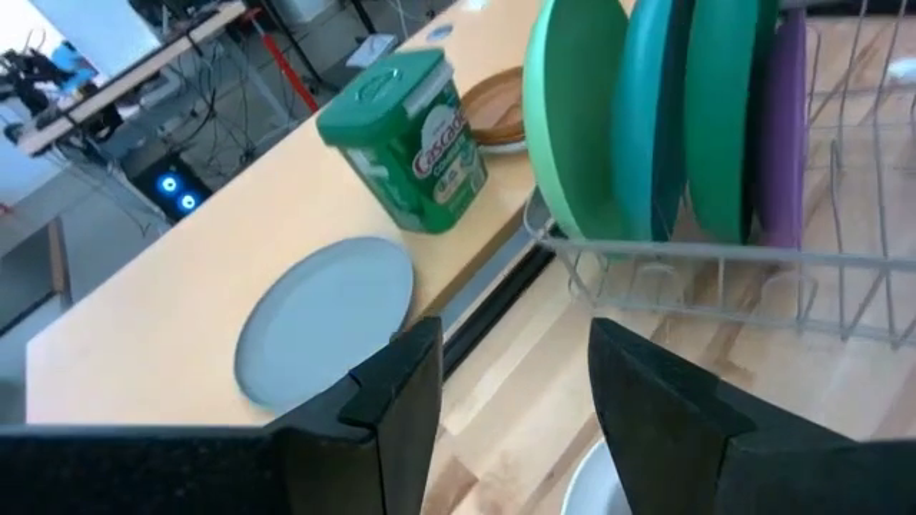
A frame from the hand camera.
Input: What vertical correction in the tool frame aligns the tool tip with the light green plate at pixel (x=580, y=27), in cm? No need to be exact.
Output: 10 centimetres up
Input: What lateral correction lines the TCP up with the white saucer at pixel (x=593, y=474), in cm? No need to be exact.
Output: 9 centimetres right
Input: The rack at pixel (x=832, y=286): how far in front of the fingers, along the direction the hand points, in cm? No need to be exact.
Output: roughly 27 centimetres
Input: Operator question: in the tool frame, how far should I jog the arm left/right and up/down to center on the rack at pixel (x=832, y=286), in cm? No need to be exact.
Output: 31 centimetres right, 10 centimetres down
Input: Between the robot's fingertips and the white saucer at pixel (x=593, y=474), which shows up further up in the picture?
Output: the robot's fingertips
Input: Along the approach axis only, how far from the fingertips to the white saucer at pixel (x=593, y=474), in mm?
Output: roughly 178 millimetres
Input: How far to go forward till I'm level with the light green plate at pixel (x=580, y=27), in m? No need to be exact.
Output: roughly 0.30 metres
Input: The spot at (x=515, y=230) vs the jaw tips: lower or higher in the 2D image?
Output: higher
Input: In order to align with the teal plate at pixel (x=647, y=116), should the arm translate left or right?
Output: right
